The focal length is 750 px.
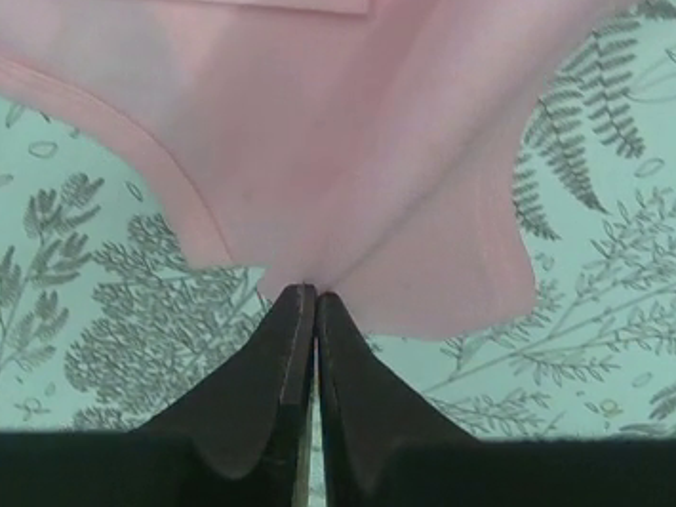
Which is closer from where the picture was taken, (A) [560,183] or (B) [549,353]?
(A) [560,183]

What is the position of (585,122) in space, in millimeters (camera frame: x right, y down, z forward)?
(79, -42, 238)

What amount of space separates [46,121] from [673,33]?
19.5 cm

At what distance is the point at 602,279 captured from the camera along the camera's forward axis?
0.268m

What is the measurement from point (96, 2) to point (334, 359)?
15.5 cm

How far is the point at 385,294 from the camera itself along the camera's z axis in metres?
0.260

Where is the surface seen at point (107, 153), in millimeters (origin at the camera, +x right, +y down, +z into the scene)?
(-74, -32, 236)

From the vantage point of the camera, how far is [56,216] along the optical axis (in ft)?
0.809

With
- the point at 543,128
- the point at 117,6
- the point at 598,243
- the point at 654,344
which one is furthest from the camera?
the point at 654,344

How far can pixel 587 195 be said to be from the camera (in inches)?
9.87

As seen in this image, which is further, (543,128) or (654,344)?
(654,344)

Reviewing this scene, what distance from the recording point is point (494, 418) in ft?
0.978

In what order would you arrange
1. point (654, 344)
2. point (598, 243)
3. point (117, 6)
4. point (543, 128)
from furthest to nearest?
1. point (654, 344)
2. point (598, 243)
3. point (543, 128)
4. point (117, 6)

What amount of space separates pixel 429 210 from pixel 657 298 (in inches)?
3.86

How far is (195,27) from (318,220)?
0.073 m

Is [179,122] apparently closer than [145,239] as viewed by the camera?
Yes

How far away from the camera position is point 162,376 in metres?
0.282

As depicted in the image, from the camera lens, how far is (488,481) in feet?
0.108

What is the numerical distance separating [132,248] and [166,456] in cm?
23.0

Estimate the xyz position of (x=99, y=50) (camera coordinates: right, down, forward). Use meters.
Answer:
(-0.072, -0.061, 0.219)

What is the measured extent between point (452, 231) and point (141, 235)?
0.104m

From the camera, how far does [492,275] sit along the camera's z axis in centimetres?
25.8

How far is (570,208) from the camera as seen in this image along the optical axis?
253 mm
